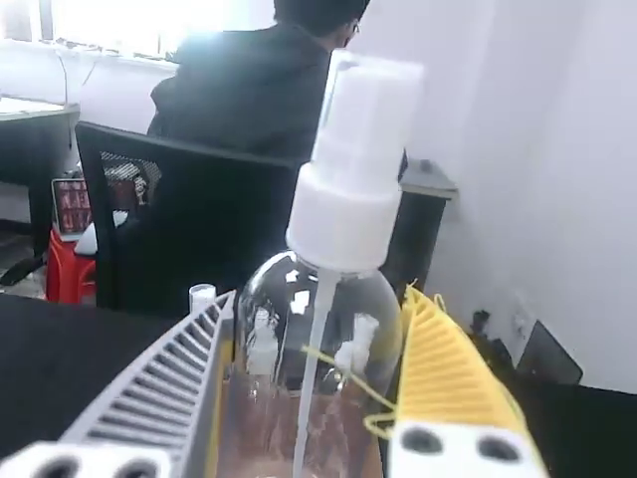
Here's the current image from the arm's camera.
The z-distance from the camera to the capped bottle at <343, 209> is 10.1 cm.
distance from point <365, 246> to the capped bottle at <343, 209> is roughly 1.1 cm
The estimated distance from point <94, 117> to point <3, 50> is 54.8 cm.
